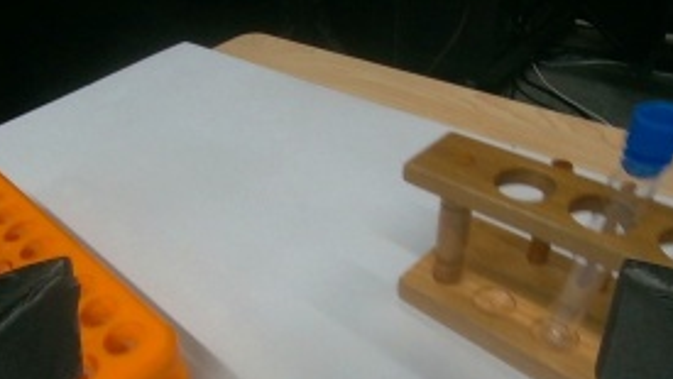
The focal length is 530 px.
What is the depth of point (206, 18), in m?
1.399
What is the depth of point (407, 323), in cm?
27.1
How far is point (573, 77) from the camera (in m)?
1.719
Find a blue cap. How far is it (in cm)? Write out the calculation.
Position in the image: (664, 121)
Edge pixels: (648, 176), (669, 103)
Span in the image = sqrt((669 - 648)^2 + (176 - 103)^2) = 76 px
Real span ≈ 2.2 cm
Distance = focal length * real span / span in the image = 530 * 2.2 / 76 = 15.3 cm
